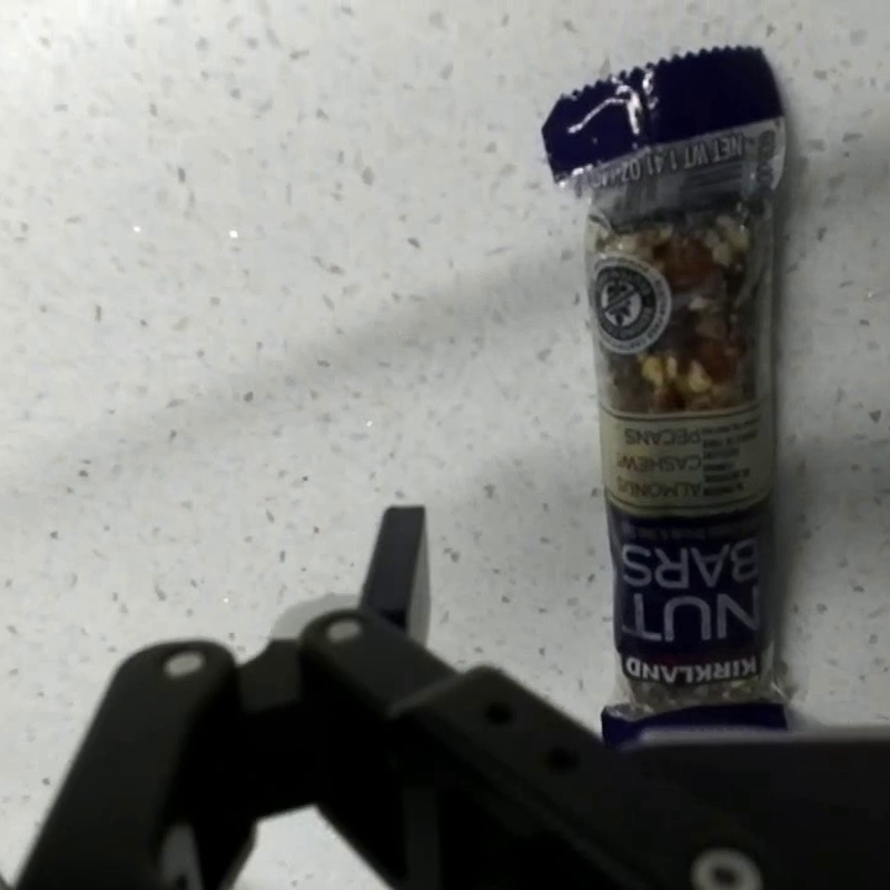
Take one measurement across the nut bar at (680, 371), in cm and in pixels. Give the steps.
Actual size ≈ 14.3 cm
Endpoints: (659, 61), (704, 714)
Size in pixels = sqrt((704 - 659)^2 + (714 - 61)^2) = 655 px
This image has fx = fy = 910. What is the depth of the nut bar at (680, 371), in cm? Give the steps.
Depth = focal length * actual size / size in pixels = 910 * 14.3 / 655 = 19.9 cm
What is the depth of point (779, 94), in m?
0.175
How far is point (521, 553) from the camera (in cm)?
21.9
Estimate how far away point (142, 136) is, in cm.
19.3
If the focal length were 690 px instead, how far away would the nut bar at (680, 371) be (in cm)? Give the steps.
Depth = focal length * actual size / size in pixels = 690 * 14.3 / 655 = 15.1 cm
